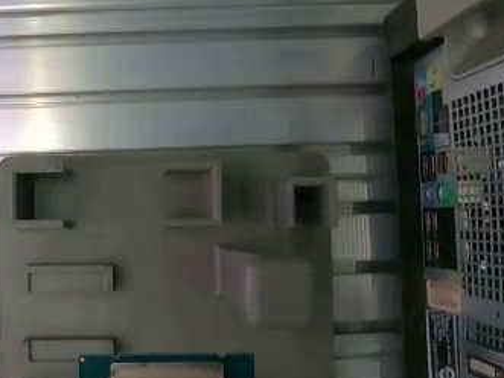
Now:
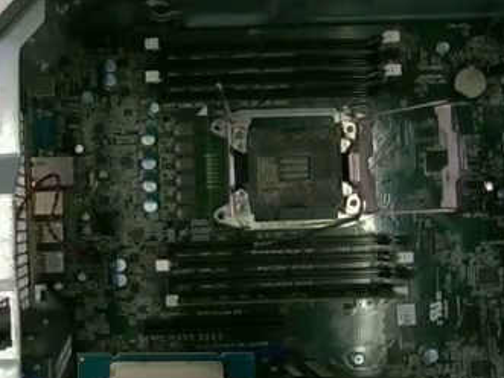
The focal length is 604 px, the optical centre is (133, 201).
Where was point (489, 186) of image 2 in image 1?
out of view
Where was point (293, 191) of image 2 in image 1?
out of view
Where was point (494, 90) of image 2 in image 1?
out of view
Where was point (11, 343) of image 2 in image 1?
out of view
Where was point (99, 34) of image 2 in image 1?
hidden
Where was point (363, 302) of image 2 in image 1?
out of view
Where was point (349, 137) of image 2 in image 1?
out of view
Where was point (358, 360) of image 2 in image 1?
out of view
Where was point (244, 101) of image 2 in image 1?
out of view
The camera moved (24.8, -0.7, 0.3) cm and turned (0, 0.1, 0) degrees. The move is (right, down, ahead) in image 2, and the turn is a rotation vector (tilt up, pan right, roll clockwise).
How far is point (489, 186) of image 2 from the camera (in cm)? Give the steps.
Match in image 1: out of view, so can't triangulate
Depth ~ 37.3 cm
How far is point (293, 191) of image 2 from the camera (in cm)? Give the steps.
Match in image 1: out of view, so can't triangulate
Depth ~ 38.0 cm
